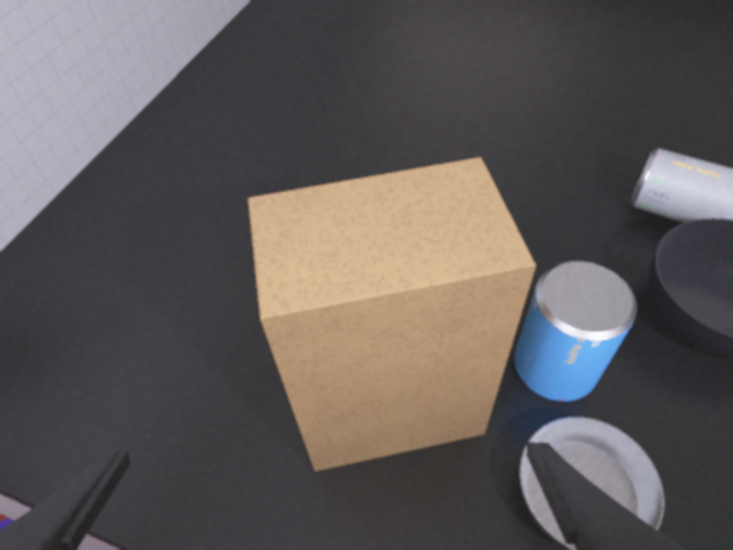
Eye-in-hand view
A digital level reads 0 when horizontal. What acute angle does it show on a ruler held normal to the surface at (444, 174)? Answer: About 90°
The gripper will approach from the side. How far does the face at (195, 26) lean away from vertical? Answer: About 0°
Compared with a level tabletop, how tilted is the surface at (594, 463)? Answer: About 0°
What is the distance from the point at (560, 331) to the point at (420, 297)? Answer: About 16.7 centimeters
